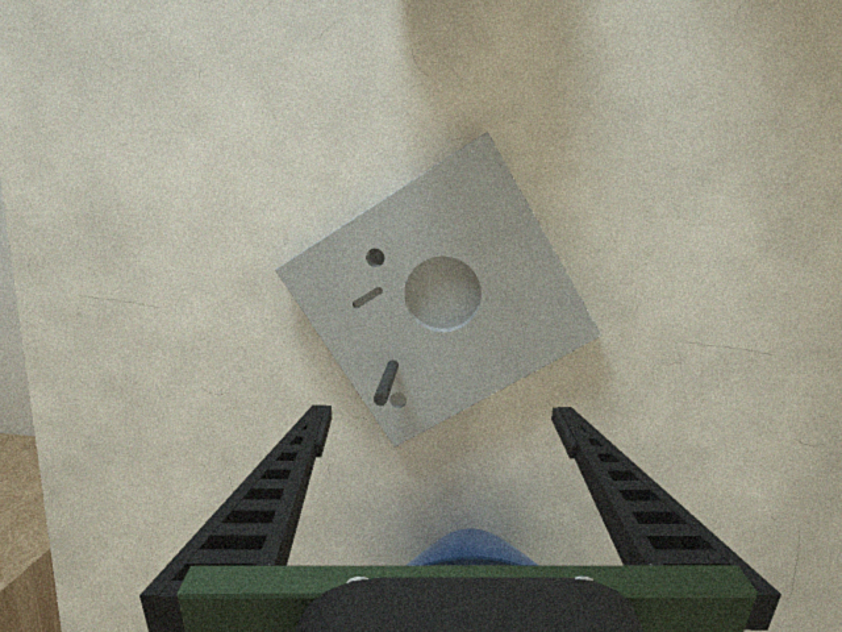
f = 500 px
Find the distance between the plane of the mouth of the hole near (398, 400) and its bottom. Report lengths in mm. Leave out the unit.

3

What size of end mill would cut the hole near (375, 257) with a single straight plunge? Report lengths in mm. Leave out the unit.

10

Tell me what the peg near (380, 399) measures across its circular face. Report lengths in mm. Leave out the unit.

7

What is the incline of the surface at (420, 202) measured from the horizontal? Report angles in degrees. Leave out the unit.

0

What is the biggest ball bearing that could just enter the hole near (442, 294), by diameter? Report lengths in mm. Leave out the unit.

43

